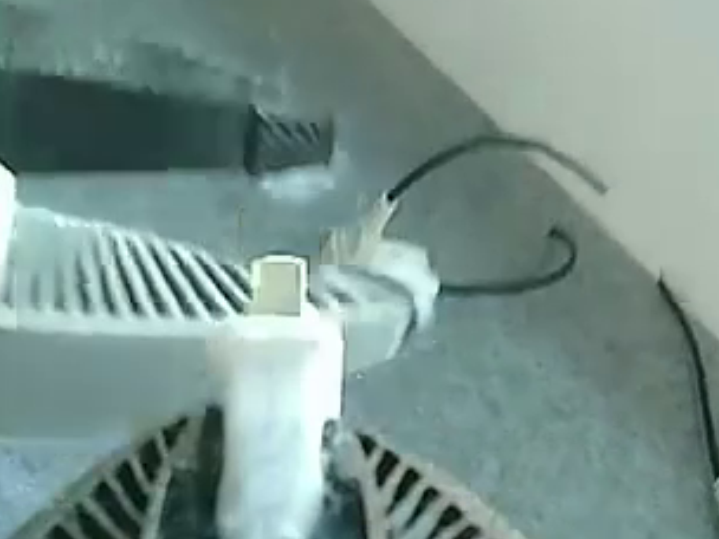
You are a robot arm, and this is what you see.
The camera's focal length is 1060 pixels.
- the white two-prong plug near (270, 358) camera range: 121 mm.
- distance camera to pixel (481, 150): 589 mm.
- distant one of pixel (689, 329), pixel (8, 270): Pixel (689, 329).
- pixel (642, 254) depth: 593 mm.
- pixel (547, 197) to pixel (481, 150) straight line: 45 mm.
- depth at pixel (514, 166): 593 mm.
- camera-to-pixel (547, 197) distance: 587 mm.
